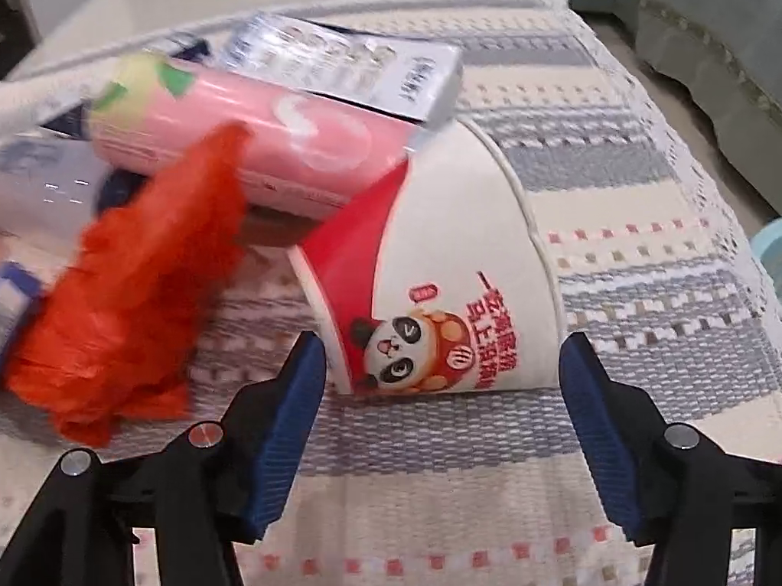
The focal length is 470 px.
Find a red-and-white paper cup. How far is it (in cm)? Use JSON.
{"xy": [448, 268], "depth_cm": 13.7}
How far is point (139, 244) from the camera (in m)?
0.106
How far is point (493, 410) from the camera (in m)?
0.153
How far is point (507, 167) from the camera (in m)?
0.155
